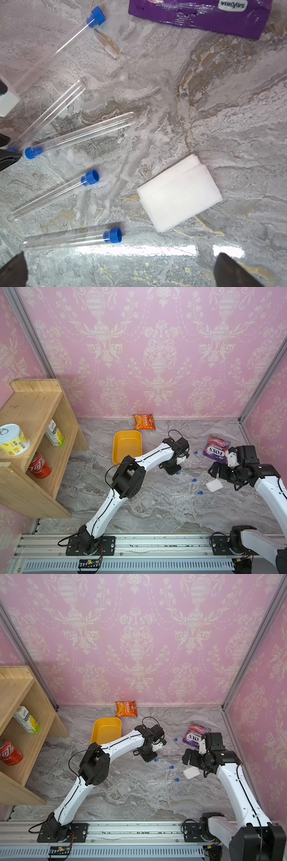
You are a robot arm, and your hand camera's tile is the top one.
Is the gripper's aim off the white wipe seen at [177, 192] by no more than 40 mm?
No
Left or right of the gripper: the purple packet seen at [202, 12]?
Going by the photo, right.
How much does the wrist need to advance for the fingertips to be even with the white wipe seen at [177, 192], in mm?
About 104 mm, forward only.
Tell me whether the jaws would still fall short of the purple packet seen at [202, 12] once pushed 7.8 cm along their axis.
Yes
